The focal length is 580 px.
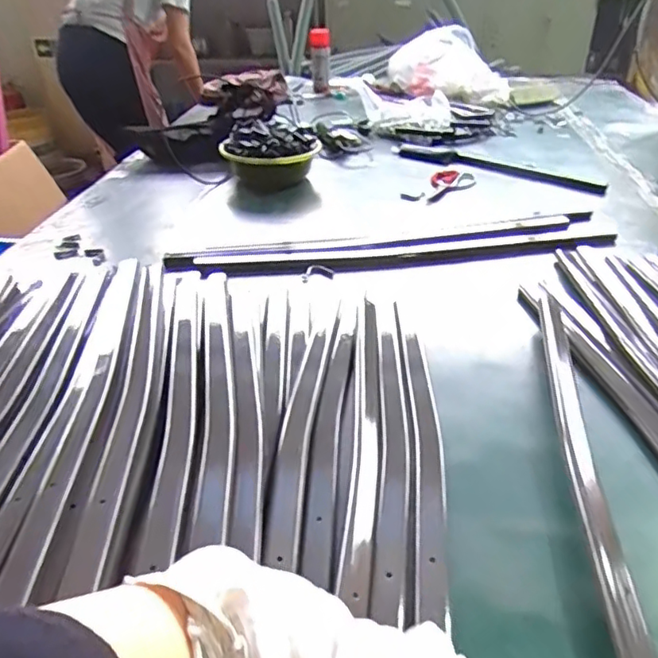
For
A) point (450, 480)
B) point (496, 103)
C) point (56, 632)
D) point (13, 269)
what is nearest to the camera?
point (56, 632)

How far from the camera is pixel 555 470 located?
0.580 metres

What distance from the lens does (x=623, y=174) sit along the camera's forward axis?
1.354m

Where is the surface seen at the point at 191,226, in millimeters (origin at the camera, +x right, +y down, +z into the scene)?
(-286, -213, 1212)

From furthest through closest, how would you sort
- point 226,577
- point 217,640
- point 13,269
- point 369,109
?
point 369,109
point 13,269
point 226,577
point 217,640

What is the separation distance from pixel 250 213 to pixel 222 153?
146 millimetres

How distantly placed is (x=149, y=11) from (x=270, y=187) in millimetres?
1403

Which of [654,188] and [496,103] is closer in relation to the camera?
[654,188]

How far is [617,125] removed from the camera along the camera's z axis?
1696 millimetres

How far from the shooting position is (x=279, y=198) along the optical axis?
126.9 cm

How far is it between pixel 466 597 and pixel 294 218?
921 millimetres

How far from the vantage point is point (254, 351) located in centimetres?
69.2

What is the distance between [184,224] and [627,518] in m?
0.979

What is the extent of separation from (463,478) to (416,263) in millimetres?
475

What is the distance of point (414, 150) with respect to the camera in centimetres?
150.6

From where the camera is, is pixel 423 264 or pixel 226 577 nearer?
pixel 226 577

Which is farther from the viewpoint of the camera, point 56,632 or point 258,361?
point 258,361

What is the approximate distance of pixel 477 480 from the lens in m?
0.563

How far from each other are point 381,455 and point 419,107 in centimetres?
132.7

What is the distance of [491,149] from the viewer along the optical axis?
1.527m

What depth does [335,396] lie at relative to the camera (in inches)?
25.71

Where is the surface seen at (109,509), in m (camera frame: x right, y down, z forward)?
(-0.187, 0.154, 0.495)

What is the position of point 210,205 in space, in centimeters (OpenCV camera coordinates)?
(-25.2, -26.2, 123.2)
